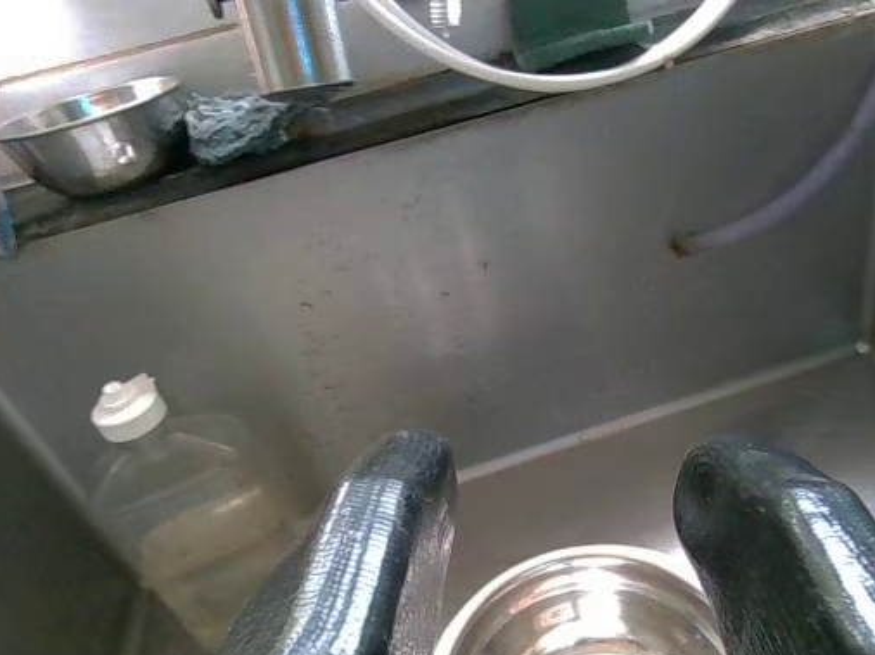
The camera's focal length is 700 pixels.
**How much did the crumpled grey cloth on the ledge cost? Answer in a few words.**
Can't tell from the photo.

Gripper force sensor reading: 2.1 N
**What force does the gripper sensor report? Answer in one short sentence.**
The gripper force sensor reads 2.1 N.

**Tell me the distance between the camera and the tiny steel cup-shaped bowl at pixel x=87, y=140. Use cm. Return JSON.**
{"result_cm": 29.4}

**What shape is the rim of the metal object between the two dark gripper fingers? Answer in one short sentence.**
The rim is round.

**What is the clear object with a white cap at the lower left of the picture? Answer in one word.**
Bottle

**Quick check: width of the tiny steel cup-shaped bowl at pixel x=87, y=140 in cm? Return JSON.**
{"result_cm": 7.2}

